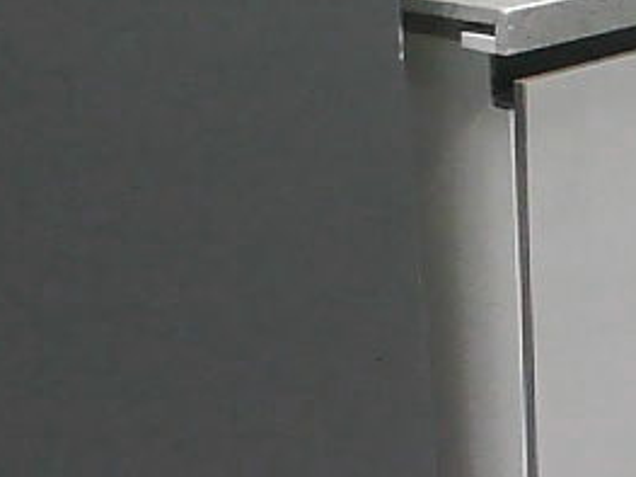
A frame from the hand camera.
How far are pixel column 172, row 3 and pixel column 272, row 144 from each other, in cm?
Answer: Approximately 12.8 centimeters.
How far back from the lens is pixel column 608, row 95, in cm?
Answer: Approximately 113.1 centimeters.
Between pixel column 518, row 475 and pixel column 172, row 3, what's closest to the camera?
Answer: Pixel column 172, row 3.
